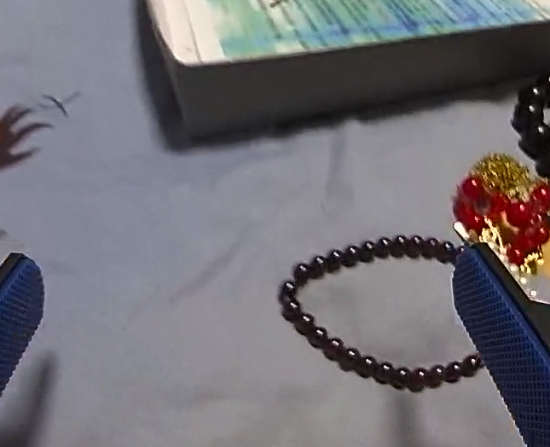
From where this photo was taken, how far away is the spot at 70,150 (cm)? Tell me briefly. It's 19.3 centimetres away.
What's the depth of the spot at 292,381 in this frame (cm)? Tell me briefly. Around 14.6 centimetres.
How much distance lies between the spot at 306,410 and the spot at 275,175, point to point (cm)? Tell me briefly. About 8.7 centimetres apart.
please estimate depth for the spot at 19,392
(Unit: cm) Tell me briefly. Roughly 13.2 centimetres from the viewpoint.
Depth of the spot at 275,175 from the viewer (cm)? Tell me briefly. 19.2 centimetres.
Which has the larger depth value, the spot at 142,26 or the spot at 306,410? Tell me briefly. The more distant is the spot at 142,26.
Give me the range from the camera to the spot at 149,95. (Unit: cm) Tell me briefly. Roughly 22.4 centimetres from the viewpoint.
